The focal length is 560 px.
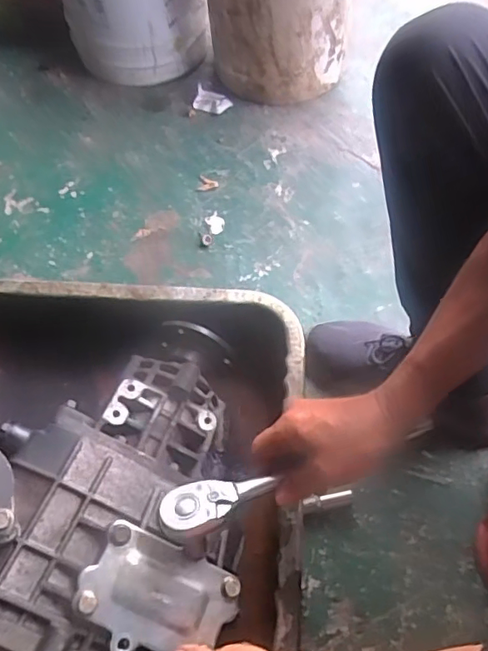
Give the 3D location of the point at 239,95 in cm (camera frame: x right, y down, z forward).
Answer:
(-0.6, -42.5, 102.3)

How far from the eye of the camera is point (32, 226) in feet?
2.878

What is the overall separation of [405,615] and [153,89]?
3.020 feet

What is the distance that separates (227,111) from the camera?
1.012 metres

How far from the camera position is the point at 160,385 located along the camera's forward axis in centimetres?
58.0

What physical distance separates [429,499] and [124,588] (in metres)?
0.370

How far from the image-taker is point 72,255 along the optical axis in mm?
847

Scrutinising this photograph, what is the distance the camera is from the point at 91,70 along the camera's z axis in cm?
101.5

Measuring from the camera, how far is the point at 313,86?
100.3 cm

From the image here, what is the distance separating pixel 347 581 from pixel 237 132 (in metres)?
0.737

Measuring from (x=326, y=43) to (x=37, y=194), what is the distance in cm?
54.0

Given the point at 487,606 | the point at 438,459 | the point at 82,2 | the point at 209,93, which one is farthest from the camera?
the point at 209,93

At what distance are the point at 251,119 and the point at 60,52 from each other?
429mm

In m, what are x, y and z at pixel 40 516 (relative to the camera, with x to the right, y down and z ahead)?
(-0.167, 0.157, 0.477)

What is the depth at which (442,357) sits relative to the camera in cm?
40.6

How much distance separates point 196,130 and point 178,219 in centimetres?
20.7

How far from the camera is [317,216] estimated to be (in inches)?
35.05

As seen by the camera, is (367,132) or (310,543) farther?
(367,132)

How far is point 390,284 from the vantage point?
2.662 ft

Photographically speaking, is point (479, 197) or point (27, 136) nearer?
point (479, 197)

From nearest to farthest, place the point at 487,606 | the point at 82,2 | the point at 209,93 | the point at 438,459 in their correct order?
1. the point at 487,606
2. the point at 438,459
3. the point at 82,2
4. the point at 209,93

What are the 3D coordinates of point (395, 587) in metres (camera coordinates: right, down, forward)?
(0.167, 0.283, 0.616)
